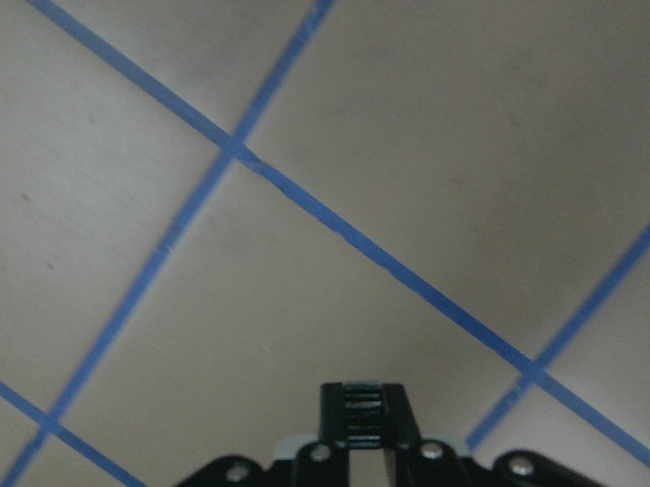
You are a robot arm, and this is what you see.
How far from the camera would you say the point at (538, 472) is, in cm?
Roughly 10 centimeters.
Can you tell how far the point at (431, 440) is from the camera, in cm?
Estimated at 12 centimeters.
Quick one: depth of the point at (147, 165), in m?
Approximately 0.30 meters.
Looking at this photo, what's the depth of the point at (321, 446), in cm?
It's roughly 11 centimeters from the lens.
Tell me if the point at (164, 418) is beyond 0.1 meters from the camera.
yes
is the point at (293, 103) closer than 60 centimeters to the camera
yes
